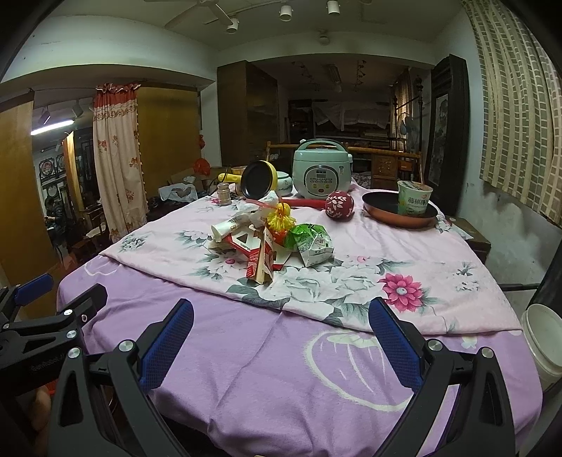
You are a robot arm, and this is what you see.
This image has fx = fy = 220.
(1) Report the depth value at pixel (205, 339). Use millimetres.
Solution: Roughly 240 mm.
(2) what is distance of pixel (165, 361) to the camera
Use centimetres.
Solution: Close to 7.3 cm.
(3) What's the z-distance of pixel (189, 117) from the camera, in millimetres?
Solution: Close to 2223 mm.
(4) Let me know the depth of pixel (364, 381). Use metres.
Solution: About 0.180 m from the camera.
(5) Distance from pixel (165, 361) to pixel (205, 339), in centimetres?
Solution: About 18.7 cm, straight-line.
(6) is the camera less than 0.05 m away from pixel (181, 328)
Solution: no
